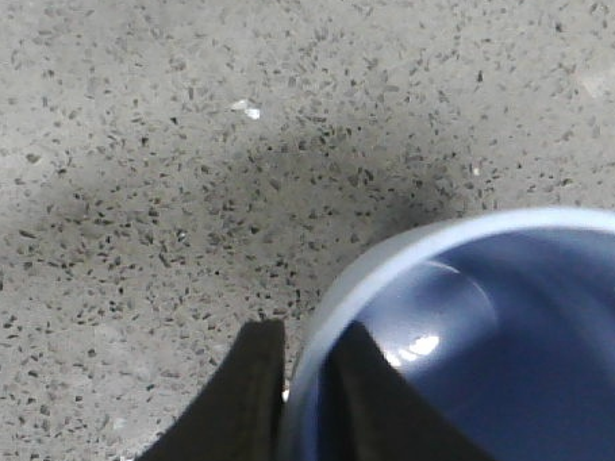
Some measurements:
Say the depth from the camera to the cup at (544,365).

Approx. 16.8 centimetres.

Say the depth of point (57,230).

Approx. 18.8 centimetres.

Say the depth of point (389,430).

Approx. 8.2 centimetres.

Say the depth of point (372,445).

Approx. 8.0 centimetres.

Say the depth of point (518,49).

Approx. 20.3 centimetres.

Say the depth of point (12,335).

Approx. 18.7 centimetres.

